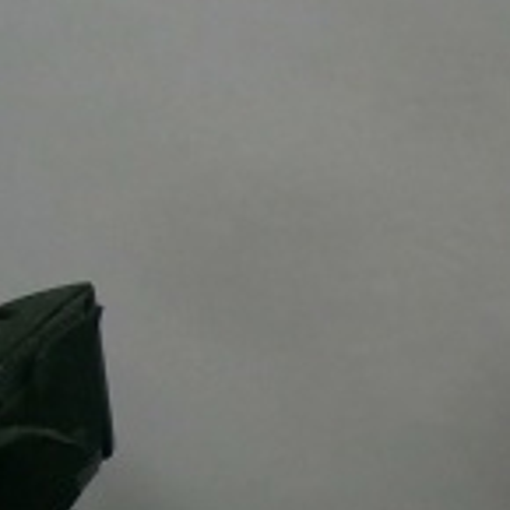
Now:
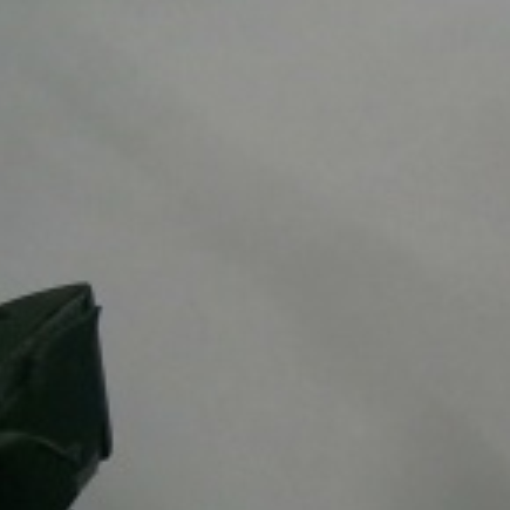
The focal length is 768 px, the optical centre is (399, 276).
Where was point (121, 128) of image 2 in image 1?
out of view
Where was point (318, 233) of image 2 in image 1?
[48, 16]
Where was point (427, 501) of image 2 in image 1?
[185, 274]
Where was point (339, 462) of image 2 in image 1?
[88, 250]
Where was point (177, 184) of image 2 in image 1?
out of view
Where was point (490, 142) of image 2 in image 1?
out of view
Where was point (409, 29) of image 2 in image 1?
out of view
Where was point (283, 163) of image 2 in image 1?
out of view
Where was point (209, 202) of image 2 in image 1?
out of view
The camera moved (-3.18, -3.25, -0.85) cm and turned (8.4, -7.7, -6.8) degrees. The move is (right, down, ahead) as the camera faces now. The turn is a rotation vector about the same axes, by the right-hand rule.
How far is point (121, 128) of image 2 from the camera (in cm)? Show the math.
Match in image 1: out of view, so can't triangulate
Estimated depth ≈ 24.9 cm
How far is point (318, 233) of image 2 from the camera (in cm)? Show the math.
Match in image 1: (48, 16)
Lens distortion: small
Without the rotation = (48, 16) rotated by (-8.4, 7.7, 6.8) degrees = (201, 115)
Shift in y = 115 − 233 = -118 px
Pixels from centre = 115 − 276 = -161 px
Depth = (focal length × move down − pixels from centre × move ahead) / shift = (768 × (-3.25) − (-161) × (-0.85)) / (-118) = (-2496 − 136.85) / (-118) = -2632.85 / (-118) = 22.3 cm
